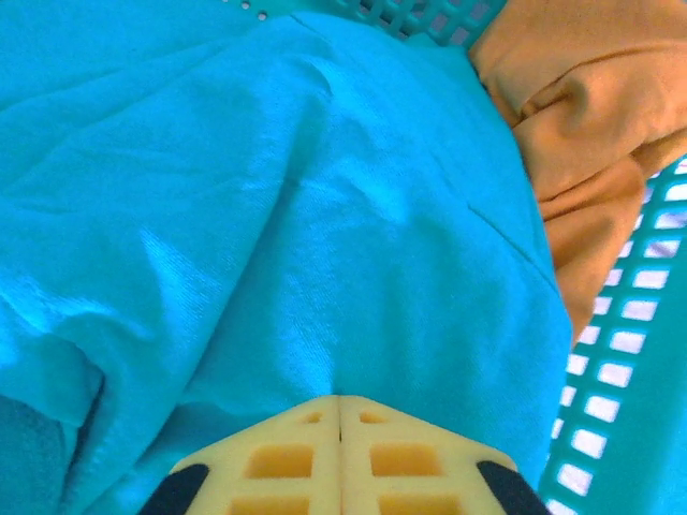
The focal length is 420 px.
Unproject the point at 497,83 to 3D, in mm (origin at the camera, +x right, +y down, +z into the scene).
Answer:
(58, -64, 152)

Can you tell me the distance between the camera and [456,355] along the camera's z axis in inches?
3.94

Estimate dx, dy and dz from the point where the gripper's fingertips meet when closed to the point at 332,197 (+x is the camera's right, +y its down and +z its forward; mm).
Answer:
(-2, -50, 7)

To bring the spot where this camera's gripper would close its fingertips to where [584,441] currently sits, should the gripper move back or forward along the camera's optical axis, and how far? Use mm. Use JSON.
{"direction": "forward", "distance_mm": 24}

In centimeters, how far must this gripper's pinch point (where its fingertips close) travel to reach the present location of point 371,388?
1.0

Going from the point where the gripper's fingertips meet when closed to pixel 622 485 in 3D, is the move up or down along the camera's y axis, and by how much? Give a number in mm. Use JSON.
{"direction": "down", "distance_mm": 21}

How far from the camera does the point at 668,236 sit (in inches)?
5.02

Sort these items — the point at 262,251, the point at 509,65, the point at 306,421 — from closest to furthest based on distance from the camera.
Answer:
the point at 306,421, the point at 262,251, the point at 509,65

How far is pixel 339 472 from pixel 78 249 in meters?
0.069

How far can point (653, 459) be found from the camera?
0.102 m

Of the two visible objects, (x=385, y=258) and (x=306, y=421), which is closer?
(x=306, y=421)

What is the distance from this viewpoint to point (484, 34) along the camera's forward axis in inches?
6.24

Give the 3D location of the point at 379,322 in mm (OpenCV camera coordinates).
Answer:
(10, 15, 100)

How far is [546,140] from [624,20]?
0.121ft

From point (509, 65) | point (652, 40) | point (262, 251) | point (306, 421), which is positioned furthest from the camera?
point (509, 65)

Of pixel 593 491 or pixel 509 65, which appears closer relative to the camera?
pixel 593 491

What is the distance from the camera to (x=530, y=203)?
0.128 meters

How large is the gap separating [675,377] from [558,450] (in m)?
0.037

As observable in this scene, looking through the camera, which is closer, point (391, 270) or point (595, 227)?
point (391, 270)

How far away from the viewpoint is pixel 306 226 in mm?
100

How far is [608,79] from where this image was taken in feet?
0.400

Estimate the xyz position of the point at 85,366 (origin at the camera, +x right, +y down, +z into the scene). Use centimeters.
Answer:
(-5.2, 2.2, 8.6)

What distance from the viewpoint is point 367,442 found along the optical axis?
0.069 m

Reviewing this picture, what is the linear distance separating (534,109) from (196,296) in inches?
4.81

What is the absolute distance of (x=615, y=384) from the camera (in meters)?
0.118

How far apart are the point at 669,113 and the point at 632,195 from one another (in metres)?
0.025
